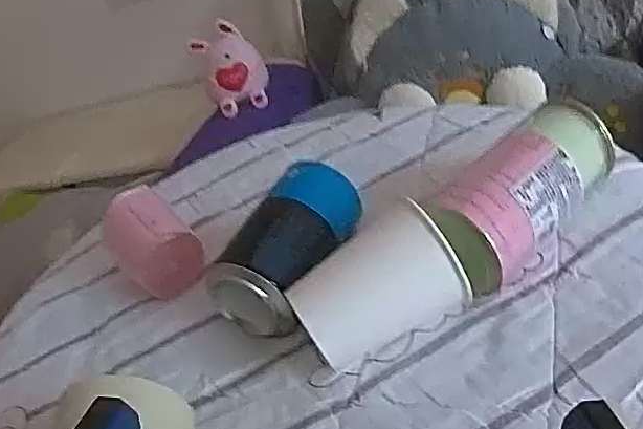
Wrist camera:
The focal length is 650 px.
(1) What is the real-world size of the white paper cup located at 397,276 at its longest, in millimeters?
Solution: 90
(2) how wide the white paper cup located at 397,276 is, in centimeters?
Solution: 6.1
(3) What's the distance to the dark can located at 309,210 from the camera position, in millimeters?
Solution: 421
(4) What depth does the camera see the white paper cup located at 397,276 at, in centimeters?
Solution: 34.8
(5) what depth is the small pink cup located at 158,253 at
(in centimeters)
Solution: 45.8
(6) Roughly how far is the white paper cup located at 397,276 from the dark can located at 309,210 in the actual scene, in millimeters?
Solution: 98
